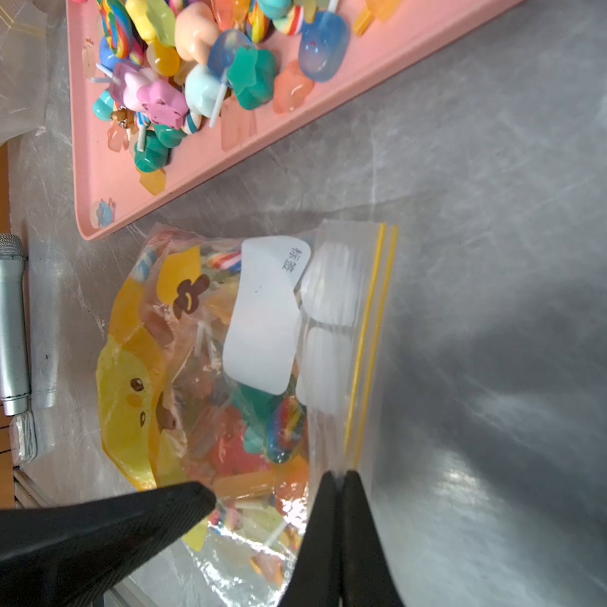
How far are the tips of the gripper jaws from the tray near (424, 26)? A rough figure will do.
0.14 m
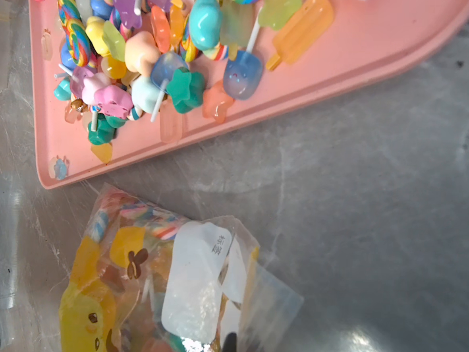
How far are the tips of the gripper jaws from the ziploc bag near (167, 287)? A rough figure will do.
0.06 m
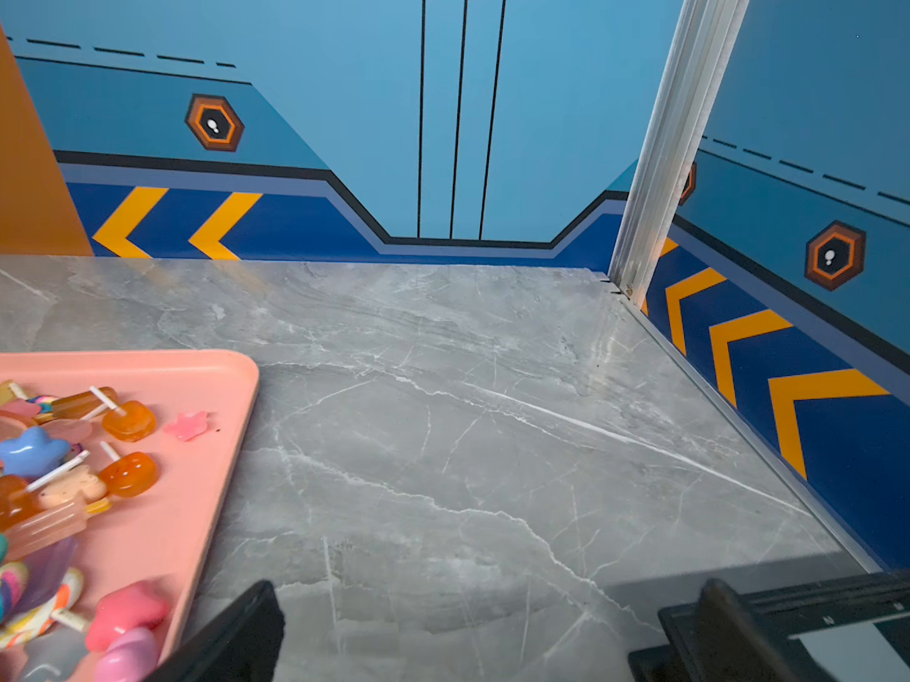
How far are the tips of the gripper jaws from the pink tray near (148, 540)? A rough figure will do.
0.18 m
